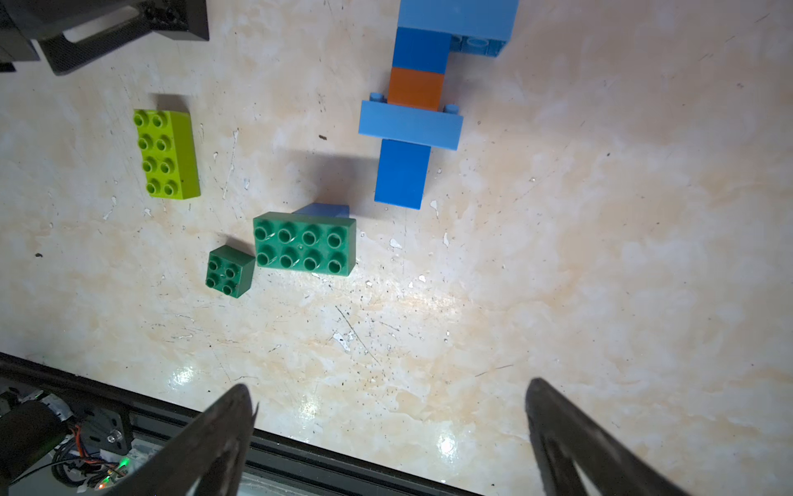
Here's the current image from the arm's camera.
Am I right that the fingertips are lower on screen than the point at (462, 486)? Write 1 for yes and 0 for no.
0
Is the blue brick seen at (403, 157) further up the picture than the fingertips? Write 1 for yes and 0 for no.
1
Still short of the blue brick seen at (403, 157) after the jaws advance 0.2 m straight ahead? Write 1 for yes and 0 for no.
0
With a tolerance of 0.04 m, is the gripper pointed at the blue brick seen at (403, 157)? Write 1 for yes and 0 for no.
0
